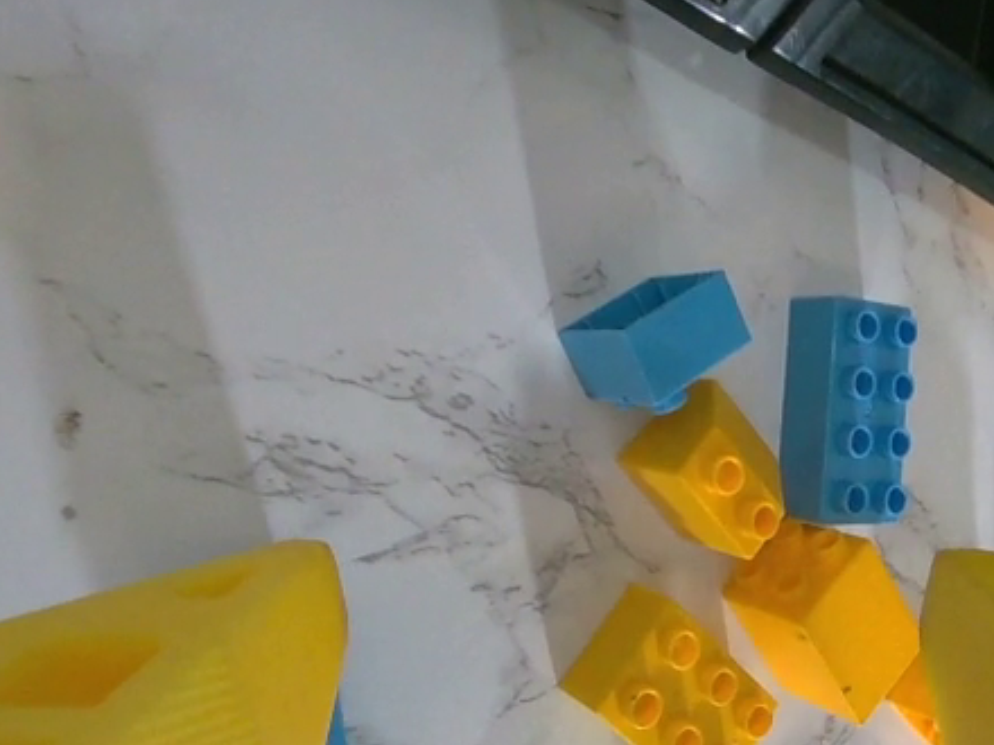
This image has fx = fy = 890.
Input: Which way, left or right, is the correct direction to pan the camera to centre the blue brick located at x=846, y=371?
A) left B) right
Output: B)
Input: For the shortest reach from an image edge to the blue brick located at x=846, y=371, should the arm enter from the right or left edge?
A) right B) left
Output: A)
